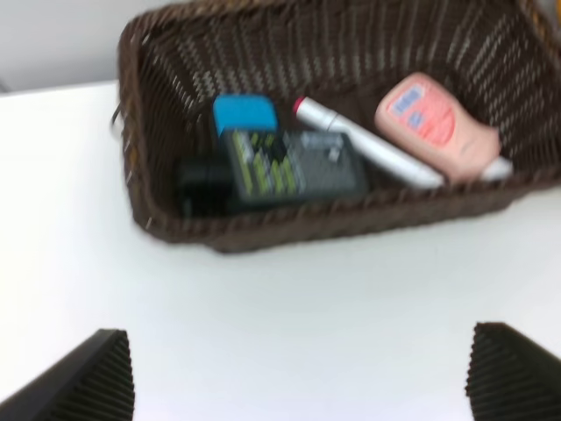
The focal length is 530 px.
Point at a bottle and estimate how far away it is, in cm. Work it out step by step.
Position in the image: (419, 116)
Edges: (426, 162), (466, 111)
Size in the image = sqrt((466 - 426)^2 + (162 - 111)^2) = 65 px
Physical size: about 5.0 cm
Distance from the camera = focal length * physical size / size in the image = 530 * 5.0 / 65 = 40.8 cm
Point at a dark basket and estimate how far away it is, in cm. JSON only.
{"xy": [337, 52], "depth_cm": 44.6}
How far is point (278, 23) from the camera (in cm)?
41.7
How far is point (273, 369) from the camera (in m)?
0.386
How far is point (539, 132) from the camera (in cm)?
38.7
